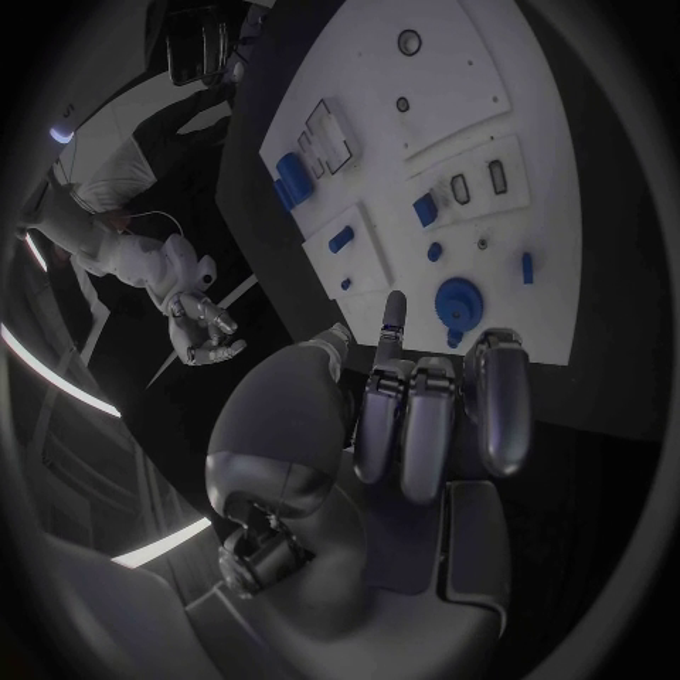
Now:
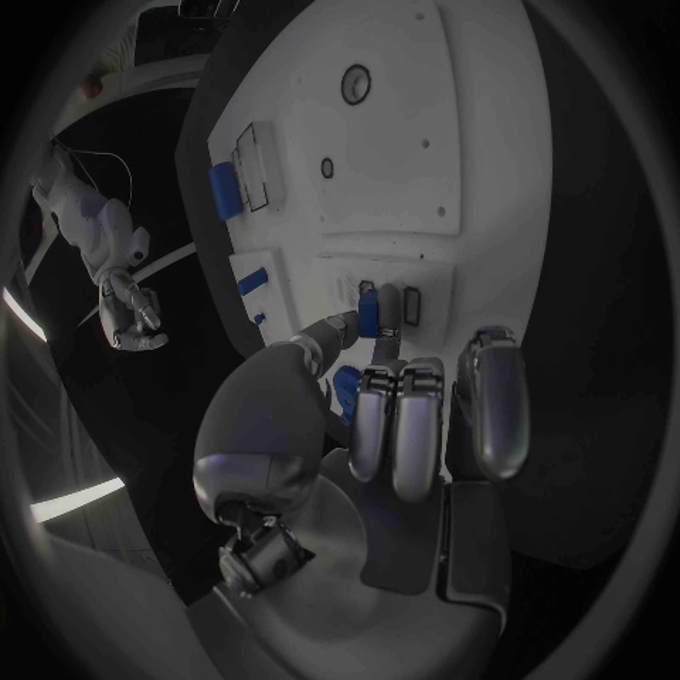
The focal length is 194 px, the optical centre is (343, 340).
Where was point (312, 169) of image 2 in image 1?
[389, 109]
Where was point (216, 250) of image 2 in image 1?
[280, 256]
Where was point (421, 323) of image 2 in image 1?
[508, 188]
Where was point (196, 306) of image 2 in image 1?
[256, 342]
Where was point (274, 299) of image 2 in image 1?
[362, 253]
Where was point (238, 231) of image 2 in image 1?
[310, 213]
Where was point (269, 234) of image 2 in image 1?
[348, 194]
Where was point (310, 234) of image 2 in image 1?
[394, 168]
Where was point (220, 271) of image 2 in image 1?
[286, 274]
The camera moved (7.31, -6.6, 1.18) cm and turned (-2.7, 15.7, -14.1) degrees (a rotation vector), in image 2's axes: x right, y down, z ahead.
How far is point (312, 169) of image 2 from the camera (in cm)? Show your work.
In image 1: (389, 109)
Lens distortion: too large to triangulate
Depth by eye ≈ 12.5 cm
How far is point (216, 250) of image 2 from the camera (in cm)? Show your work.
In image 1: (280, 256)
Lens distortion: too large to triangulate
Depth by eye ≈ 37.3 cm
